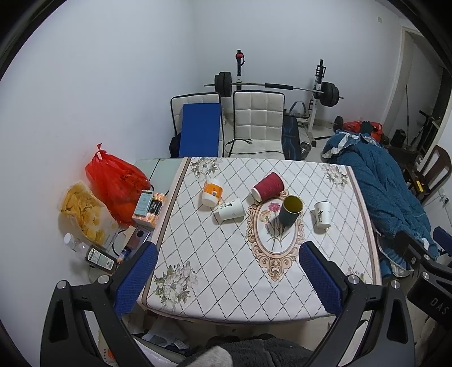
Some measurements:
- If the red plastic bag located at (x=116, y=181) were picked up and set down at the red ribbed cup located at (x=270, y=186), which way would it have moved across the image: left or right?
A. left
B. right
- B
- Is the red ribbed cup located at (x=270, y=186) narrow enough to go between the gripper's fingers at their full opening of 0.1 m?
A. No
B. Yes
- B
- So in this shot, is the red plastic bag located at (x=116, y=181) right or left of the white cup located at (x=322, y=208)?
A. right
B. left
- B
